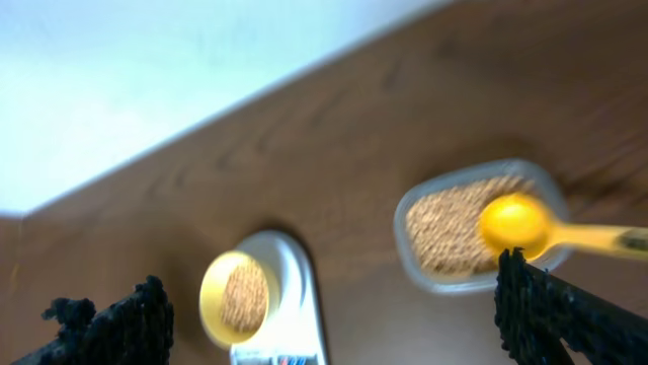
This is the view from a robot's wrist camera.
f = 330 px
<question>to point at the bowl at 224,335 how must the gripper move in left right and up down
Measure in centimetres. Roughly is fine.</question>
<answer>13 centimeters to the left, 30 centimeters down</answer>
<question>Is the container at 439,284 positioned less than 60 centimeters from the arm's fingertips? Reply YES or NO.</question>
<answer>YES</answer>
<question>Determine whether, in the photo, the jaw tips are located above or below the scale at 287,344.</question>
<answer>above</answer>
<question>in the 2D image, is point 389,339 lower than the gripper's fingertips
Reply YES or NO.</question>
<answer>YES</answer>
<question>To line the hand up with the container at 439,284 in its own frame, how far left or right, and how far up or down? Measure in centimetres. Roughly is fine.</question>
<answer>12 centimeters to the right, 17 centimeters down</answer>
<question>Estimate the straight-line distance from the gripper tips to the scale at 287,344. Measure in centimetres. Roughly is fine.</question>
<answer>41 centimeters</answer>
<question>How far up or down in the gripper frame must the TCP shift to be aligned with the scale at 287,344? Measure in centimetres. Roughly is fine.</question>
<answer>33 centimeters down</answer>
